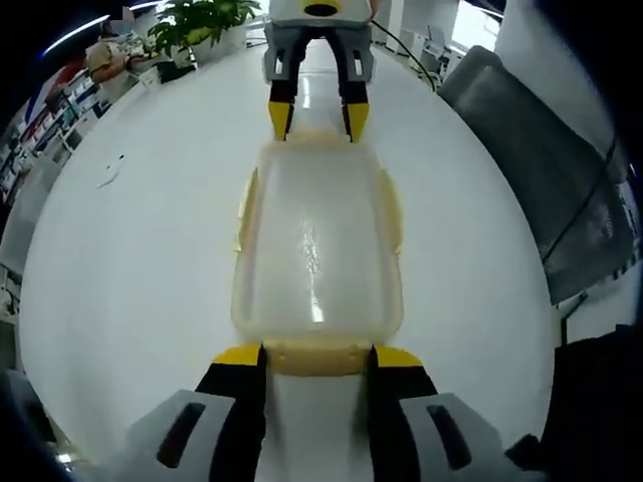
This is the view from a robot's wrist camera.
Point (493, 207) or point (395, 289), which one's closer?
point (395, 289)
Give me the range from the camera to point (207, 107). [cm] Round it.
~25 centimetres
Camera distance of point (413, 78), in cm? Round it.
~32 centimetres
How far off is point (266, 167) from whoever took this picture, in cm? Round it.
~18 centimetres
Which of point (413, 346) and point (460, 101) is the camera farther from?
point (460, 101)
